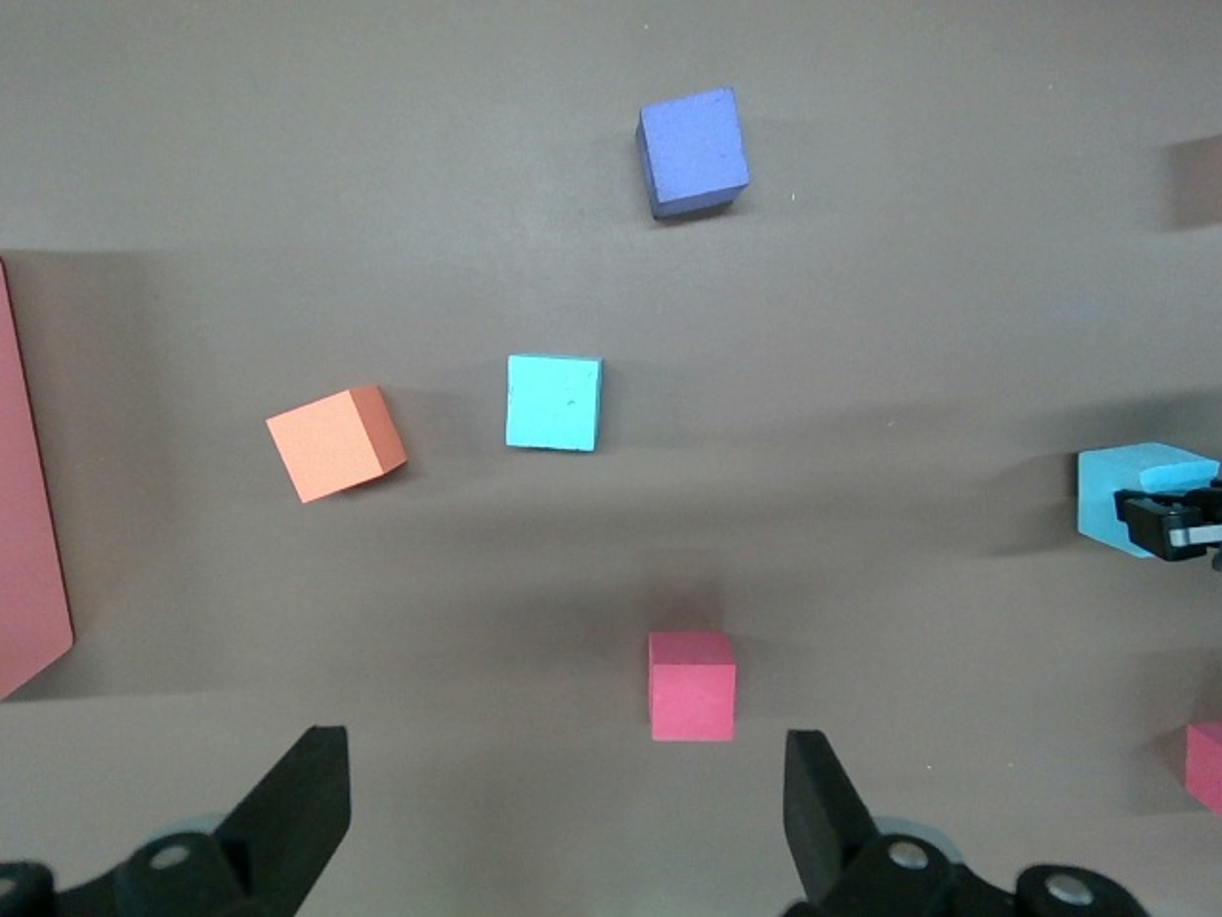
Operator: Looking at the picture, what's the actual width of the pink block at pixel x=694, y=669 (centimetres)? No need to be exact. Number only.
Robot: 6
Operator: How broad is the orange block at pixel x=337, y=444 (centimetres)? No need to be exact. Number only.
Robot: 8
